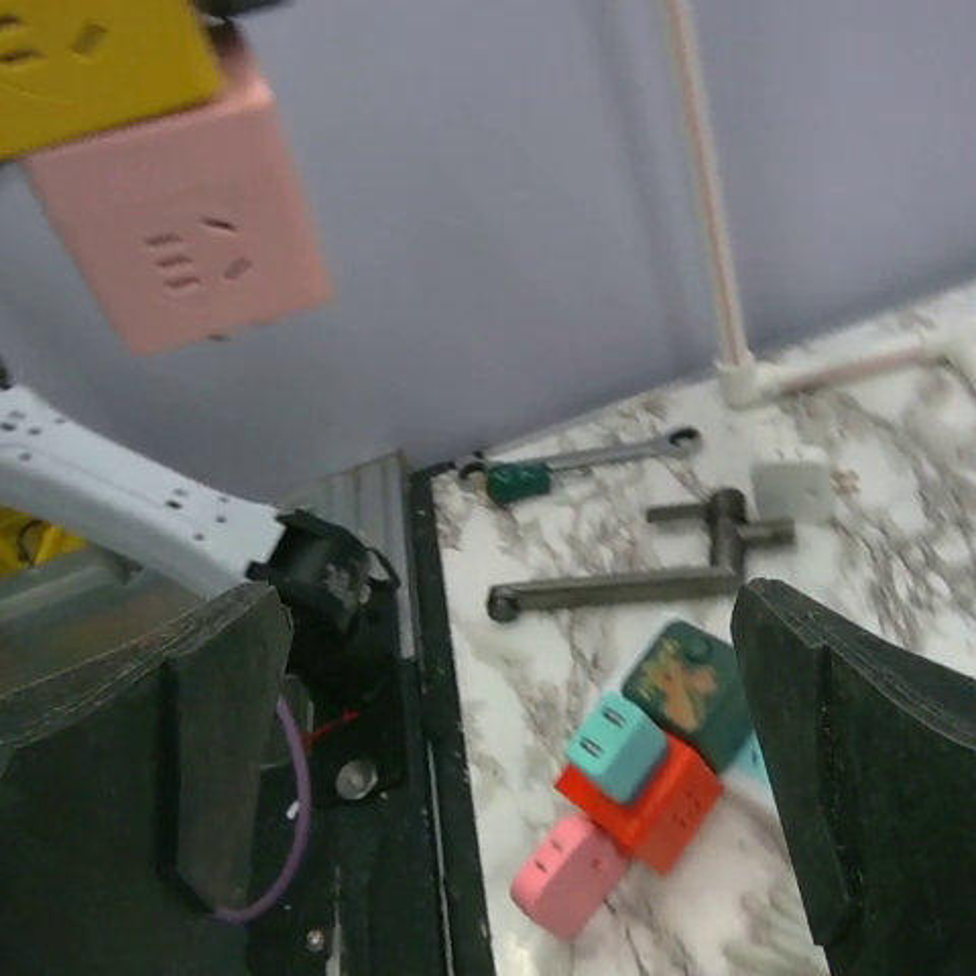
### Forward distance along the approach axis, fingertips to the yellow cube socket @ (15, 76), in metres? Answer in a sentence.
To be level with the yellow cube socket @ (15, 76), the gripper must still advance 0.090 m.

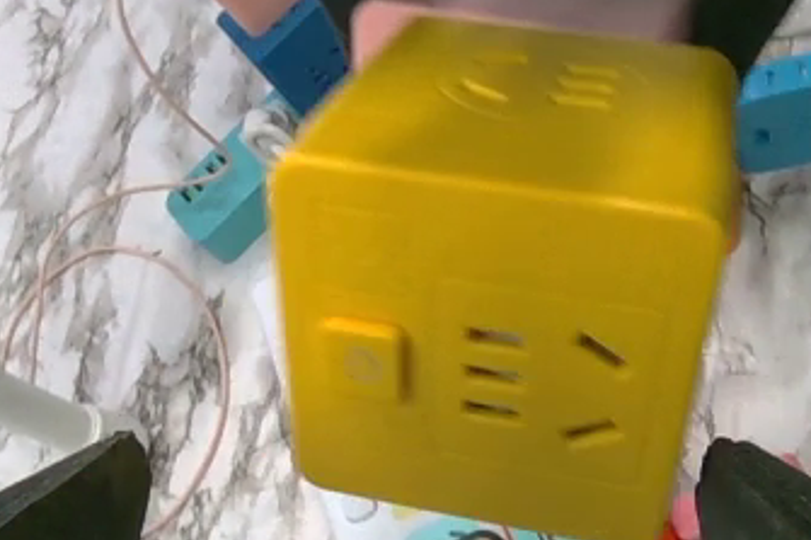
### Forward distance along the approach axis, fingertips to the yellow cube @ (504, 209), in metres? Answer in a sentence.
To be level with the yellow cube @ (504, 209), the gripper must still advance 0.006 m.

